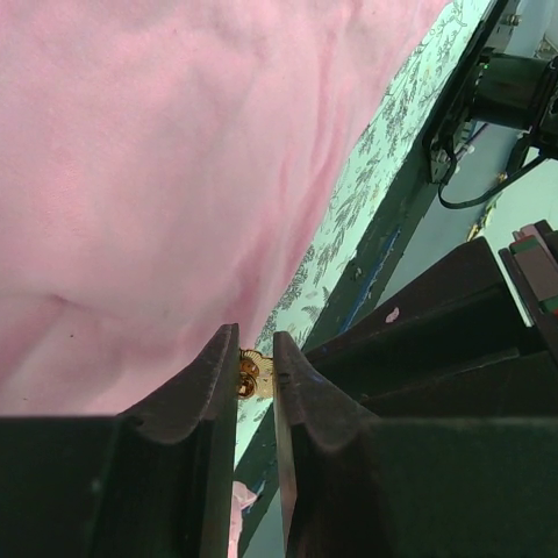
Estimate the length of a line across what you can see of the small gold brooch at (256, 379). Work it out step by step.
Physical size ≈ 1.4 cm
Edges: (256, 351), (256, 396)
Apparent size = 396 - 351 = 45 px
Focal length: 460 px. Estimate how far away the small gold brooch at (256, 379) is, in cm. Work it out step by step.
Distance = focal length * physical size / apparent size = 460 * 1.4 / 45 = 14.3 cm
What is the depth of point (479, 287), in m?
0.135
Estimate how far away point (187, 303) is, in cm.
21.1
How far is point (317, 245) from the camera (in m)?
0.308
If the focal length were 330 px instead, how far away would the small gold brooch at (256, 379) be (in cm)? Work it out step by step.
Distance = focal length * physical size / apparent size = 330 * 1.4 / 45 = 10.3 cm
